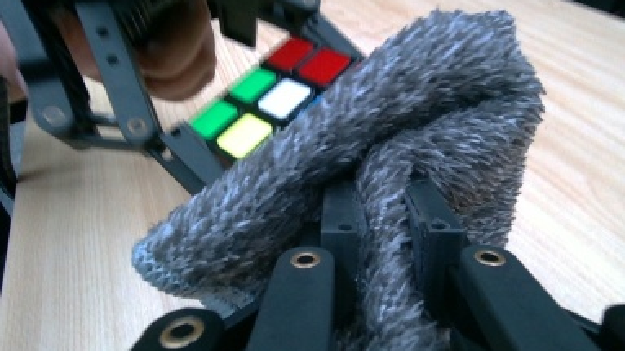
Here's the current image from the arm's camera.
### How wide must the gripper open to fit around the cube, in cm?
1.5

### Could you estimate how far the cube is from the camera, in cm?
12.3

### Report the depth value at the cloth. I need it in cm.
9.0

